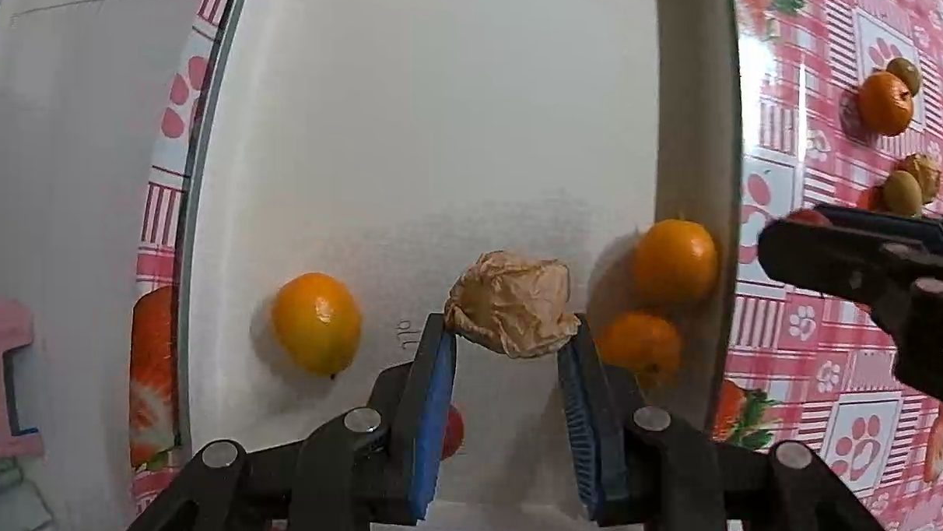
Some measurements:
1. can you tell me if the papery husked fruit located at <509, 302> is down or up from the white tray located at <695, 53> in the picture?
down
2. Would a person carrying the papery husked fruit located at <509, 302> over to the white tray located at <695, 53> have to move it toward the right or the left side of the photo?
right
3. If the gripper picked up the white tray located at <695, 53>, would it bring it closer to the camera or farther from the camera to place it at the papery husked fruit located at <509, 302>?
closer
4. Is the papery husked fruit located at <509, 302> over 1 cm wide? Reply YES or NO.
YES
